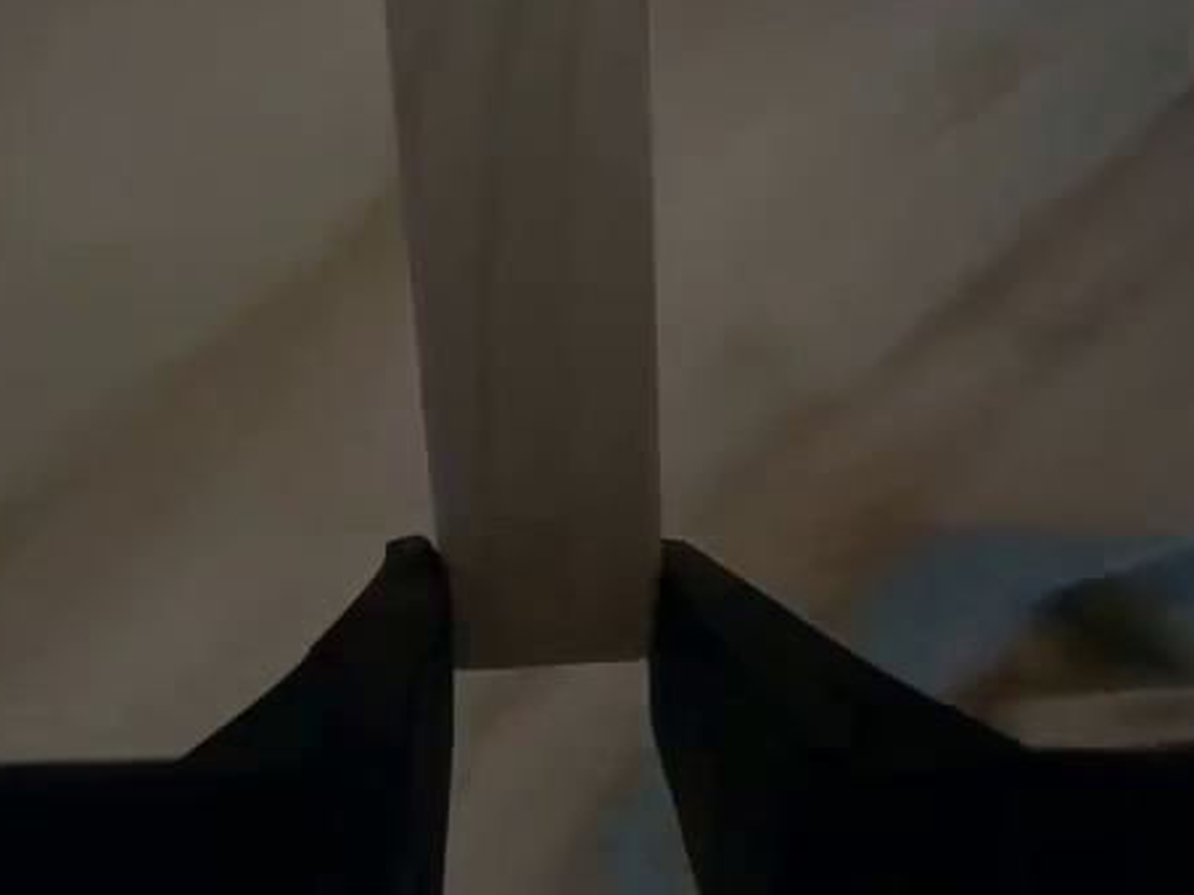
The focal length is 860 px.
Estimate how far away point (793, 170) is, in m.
0.27
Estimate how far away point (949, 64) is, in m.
0.27
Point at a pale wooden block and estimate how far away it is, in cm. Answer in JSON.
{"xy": [513, 22], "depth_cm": 8.5}
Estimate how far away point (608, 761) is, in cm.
26.5
